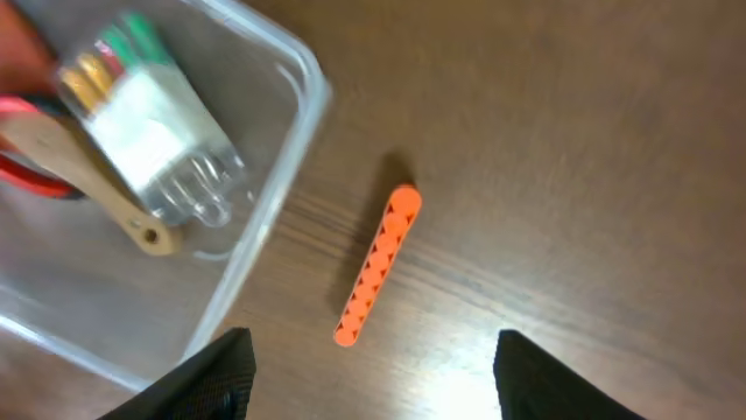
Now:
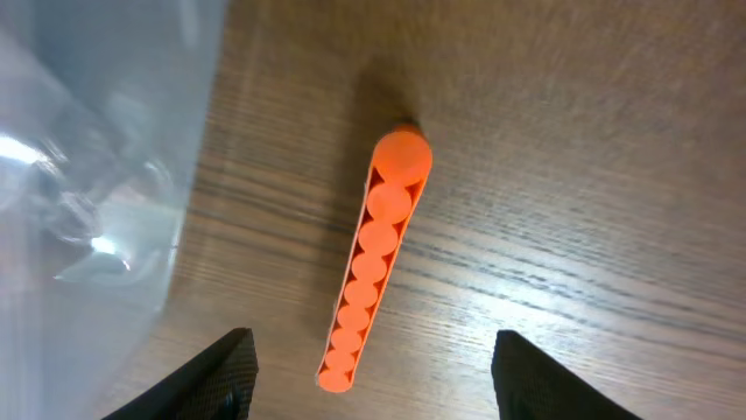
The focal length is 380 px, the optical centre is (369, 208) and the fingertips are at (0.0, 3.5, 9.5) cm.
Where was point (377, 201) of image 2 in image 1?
[389, 222]
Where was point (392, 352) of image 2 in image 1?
[381, 328]
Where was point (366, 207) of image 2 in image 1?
[383, 224]
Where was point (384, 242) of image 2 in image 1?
[389, 246]
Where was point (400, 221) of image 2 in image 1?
[399, 235]
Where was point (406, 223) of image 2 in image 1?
[402, 238]
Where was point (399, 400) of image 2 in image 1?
[381, 367]
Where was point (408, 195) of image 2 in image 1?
[406, 222]
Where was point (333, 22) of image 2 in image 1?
[376, 126]
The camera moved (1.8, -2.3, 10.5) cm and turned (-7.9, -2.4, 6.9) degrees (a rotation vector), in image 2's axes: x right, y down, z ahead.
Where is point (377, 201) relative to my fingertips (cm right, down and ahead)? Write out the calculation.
In image 1: (389, 222)
Lens distortion: small
Corrected for the turn = (389, 222) rotated by (7.9, 2.4, -6.9) degrees = (404, 166)
Disparity in y = 166 − 201 = -35 px
Pixels from centre = 166 − 208 = -42 px
Depth = (focal length × move down − pixels from centre × move ahead) / disparity = (380 × (-2.3) − (-42) × 10.5) / (-35) = (-874 − (-441)) / (-35) = -433 / (-35) = 12.4 cm
Right of the camera = (x − centre x) × depth / focal length = (377 − 369) × 12.4 / 380 = 0.3 cm
Down from the camera = (y − centre y) × depth / focal length = (201 − 208) × 12.4 / 380 = -0.2 cm
Offset = (right, down, depth) − fingertips = (0.3, -0.2, 12.4) − (0.0, 3.5, 9.5) = (0.3, -3.7, 2.9) cm
Between the fingers? no
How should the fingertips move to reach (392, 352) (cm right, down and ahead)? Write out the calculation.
In image 1: (381, 328)
Lens distortion: small
Corrected for the turn = (381, 328) rotated by (7.9, 2.4, -6.9) degrees = (407, 270)
Disparity in y = 270 − 352 = -82 px
Pixels from centre = 270 − 208 = 62 px
Depth = (focal length × move down − pixels from centre × move ahead) / disparity = (380 × (-2.3) − 62 × 10.5) / (-82) = (-874 − 651) / (-82) = -1525 / (-82) = 18.6 cm
Right of the camera = (x − centre x) × depth / focal length = (392 − 369) × 18.6 / 380 = 1.1 cm
Down from the camera = (y − centre y) × depth / focal length = (352 − 208) × 18.6 / 380 = 7.0 cm
Offset = (right, down, depth) − fingertips = (1.1, 7.0, 18.6) − (0.0, 3.5, 9.5) = (1.1, 3.5, 9.1) cm
Between the fingers? no
